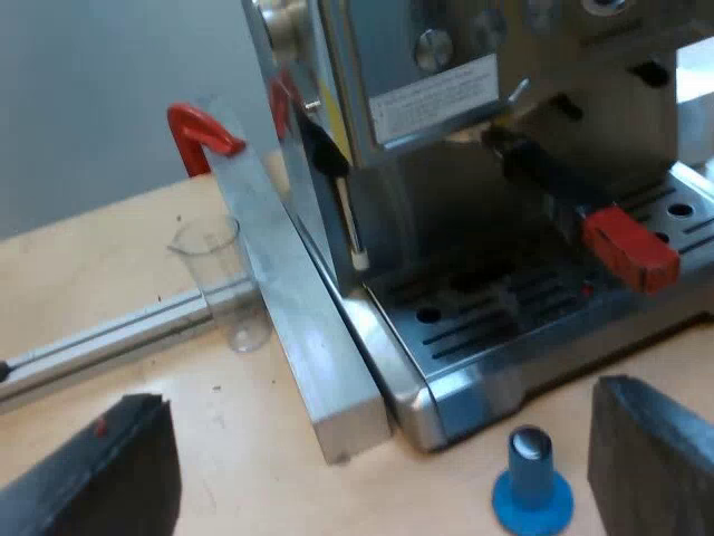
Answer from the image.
Tell me how far it is between the spot at (601, 145) and the handle at (580, 212). Roughly is fine. Use a full sentence.
=> Between the spot at (601, 145) and the handle at (580, 212), the distance is 9 inches.
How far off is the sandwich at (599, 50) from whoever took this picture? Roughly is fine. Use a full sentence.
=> This image doesn't seem to have a sandwich in it.
